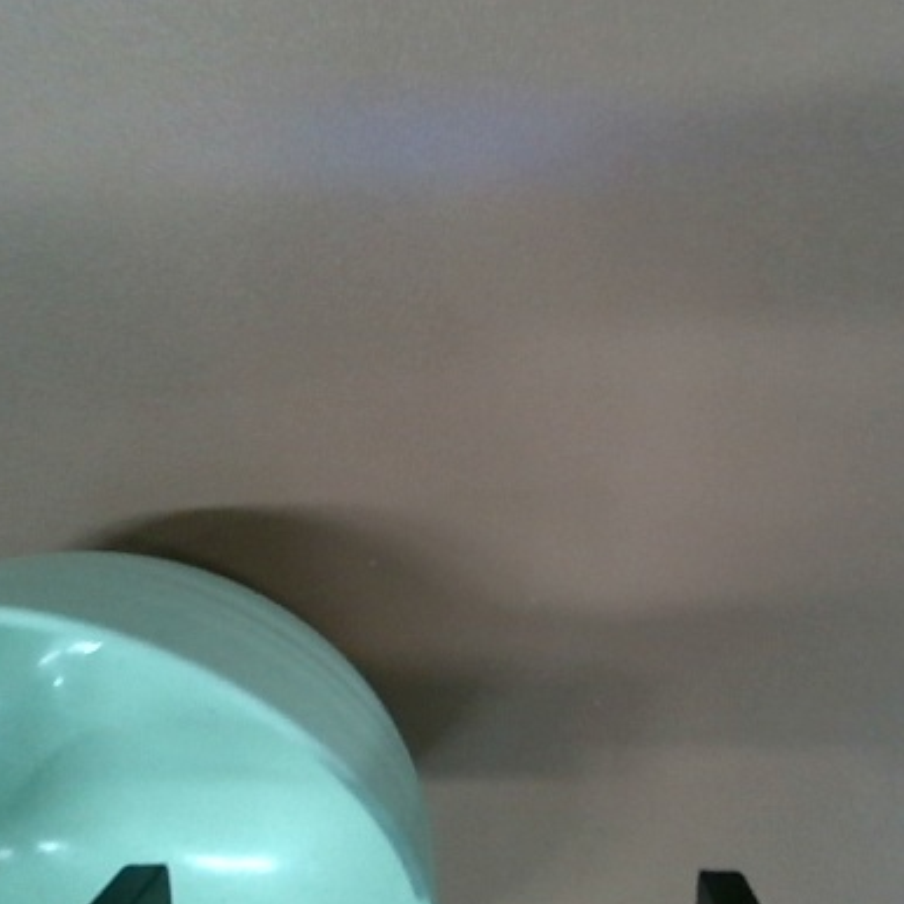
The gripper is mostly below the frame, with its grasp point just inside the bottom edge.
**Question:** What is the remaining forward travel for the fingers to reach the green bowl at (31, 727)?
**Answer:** 2.2 in forward.

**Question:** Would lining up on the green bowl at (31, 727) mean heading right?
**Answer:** no

